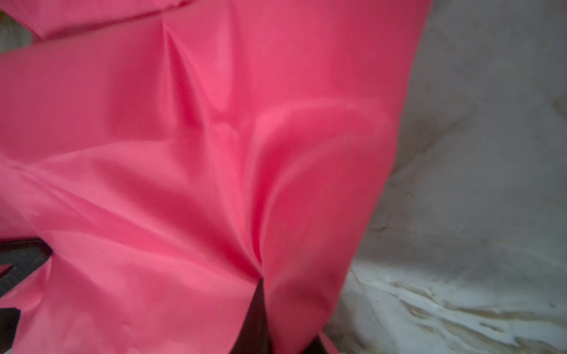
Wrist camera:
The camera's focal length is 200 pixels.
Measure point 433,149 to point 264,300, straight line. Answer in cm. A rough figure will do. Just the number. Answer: 9
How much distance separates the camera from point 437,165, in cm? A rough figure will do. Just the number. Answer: 9
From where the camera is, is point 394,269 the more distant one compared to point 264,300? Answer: Yes.
